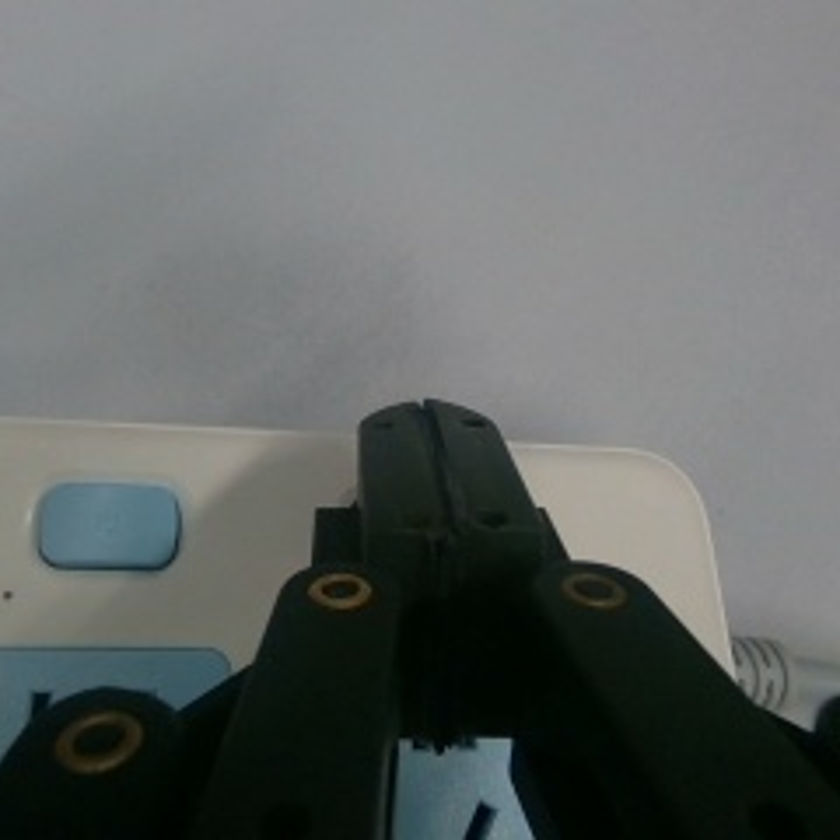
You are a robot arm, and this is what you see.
**Whats the length of the object at (110, 526)
(in millimeters) A rough figure will do. Just the number.**
19

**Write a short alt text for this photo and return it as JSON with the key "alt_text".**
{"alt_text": "A closed black robot gripper over a cream-colored device with light blue parts, on a pale gray surface"}

**For a two-finger grasp, how wide is the object at (110, 526) (millimeters)? A rough figure will do. Just the number.**
11

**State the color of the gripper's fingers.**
The gripper's fingers are black.

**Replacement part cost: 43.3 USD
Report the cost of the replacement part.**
43.3 USD

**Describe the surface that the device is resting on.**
The device is resting on a plain, pale gray surface.

